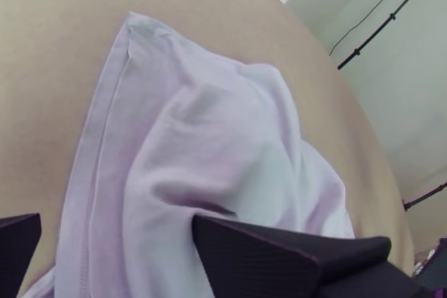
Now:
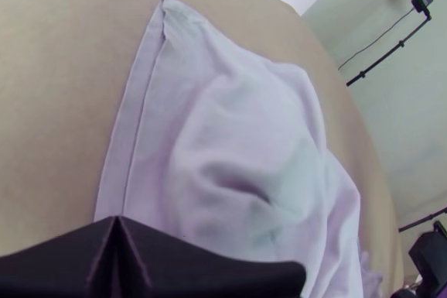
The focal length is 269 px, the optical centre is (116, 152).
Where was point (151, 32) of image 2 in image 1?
[115, 52]
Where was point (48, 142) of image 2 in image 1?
[18, 175]
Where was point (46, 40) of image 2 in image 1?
[12, 79]
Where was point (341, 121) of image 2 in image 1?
[332, 107]
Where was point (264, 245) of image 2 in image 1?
hidden
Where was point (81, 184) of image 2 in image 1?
[49, 210]
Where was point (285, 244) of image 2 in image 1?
hidden
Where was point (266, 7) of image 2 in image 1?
[243, 1]
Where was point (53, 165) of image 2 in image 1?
[24, 195]
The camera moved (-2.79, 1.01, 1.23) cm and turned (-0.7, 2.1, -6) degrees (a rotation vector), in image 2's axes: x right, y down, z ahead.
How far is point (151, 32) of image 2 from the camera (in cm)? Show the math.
Match in image 1: (115, 52)
Lens distortion: too large to triangulate
Depth ≈ 19.4 cm
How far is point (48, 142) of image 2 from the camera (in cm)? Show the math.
Match in image 1: (18, 175)
Lens distortion: too large to triangulate
Depth ≈ 12.9 cm
